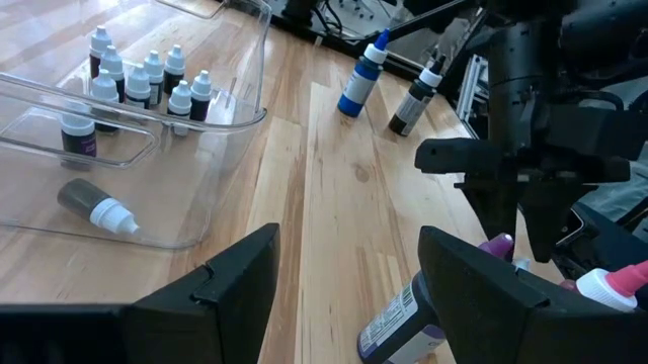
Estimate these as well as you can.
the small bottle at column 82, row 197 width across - 0.7 in
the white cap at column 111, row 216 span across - 0.6 in
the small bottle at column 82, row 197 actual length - 2.0 in
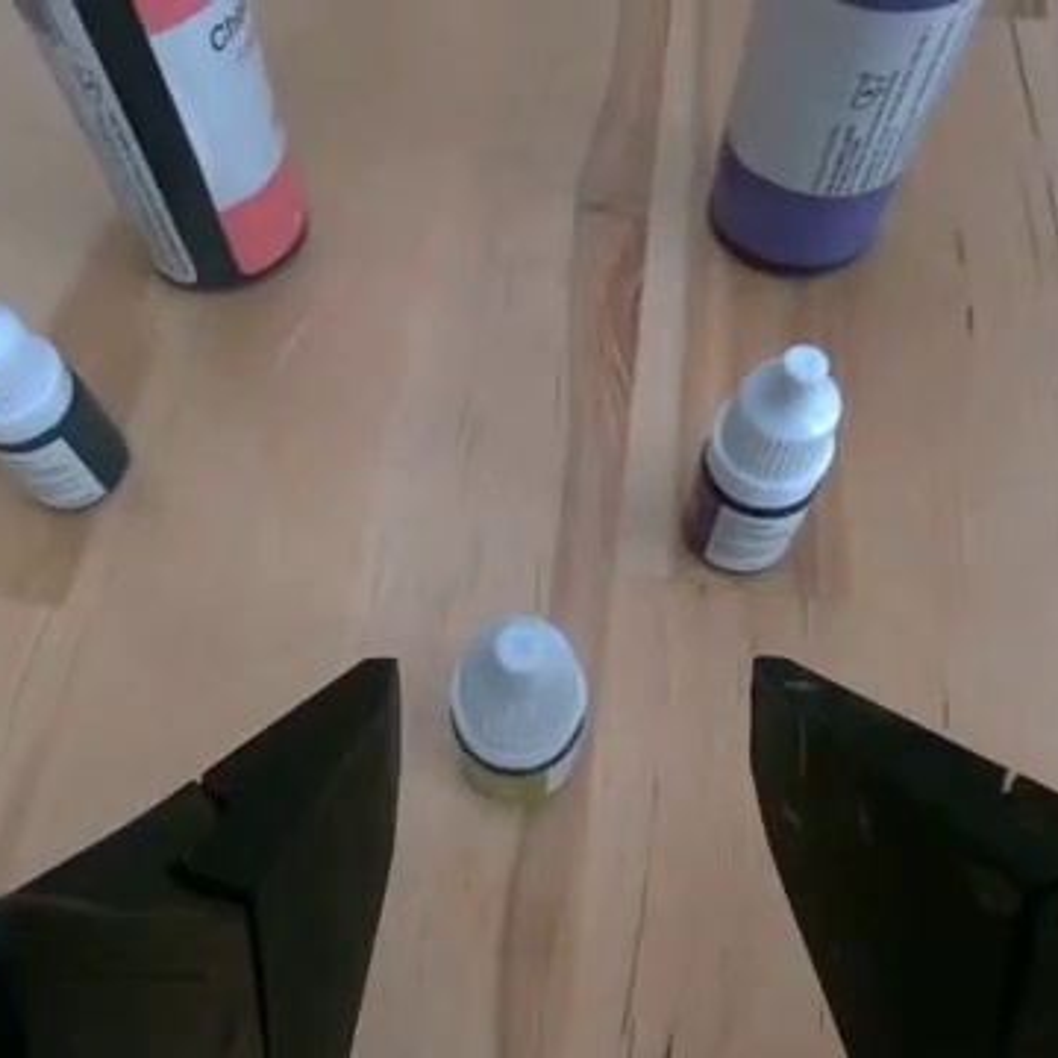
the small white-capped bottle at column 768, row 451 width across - 0.7 in
